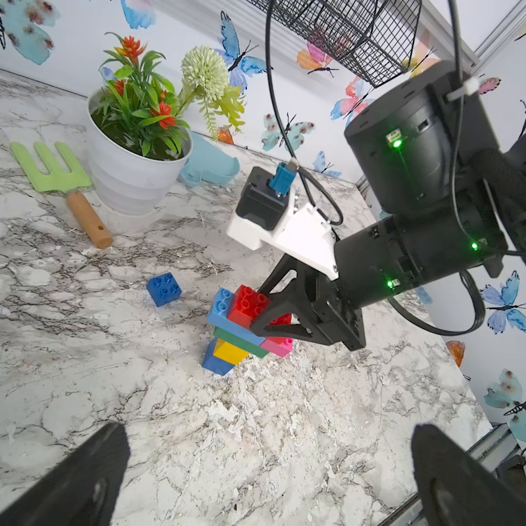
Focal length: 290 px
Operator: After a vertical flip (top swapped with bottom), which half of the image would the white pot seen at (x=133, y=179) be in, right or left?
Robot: left
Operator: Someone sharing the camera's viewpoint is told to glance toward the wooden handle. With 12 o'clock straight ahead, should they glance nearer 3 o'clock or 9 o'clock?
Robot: 9 o'clock
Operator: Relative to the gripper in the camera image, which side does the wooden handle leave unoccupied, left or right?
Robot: right
